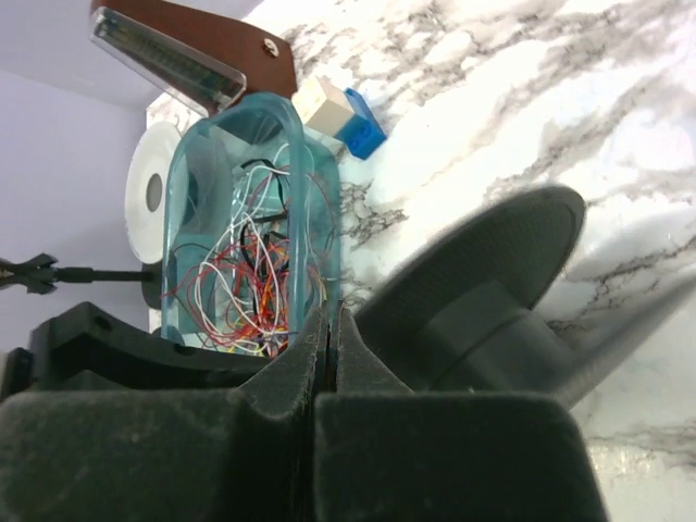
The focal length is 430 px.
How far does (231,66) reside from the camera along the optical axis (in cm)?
44.2

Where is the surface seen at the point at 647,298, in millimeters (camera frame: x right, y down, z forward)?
(185, 22, 263)

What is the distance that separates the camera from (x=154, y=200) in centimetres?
60.3

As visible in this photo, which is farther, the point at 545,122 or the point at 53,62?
the point at 53,62

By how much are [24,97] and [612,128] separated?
827 mm

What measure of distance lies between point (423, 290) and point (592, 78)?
228 millimetres

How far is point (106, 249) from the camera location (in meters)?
0.740

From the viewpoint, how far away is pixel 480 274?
184 mm

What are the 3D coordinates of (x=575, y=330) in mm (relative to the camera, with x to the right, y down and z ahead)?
(154, 46, 291)

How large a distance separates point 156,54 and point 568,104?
37.2 cm

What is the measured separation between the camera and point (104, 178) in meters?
0.755

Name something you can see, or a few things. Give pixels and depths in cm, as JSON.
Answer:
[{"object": "translucent teal plastic tub", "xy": [315, 208], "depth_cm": 44.2}]

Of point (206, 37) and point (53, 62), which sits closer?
point (206, 37)

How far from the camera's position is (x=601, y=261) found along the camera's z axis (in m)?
0.282

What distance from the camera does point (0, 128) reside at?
652mm

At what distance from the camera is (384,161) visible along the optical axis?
16.07 inches

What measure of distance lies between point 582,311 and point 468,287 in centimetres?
15.0
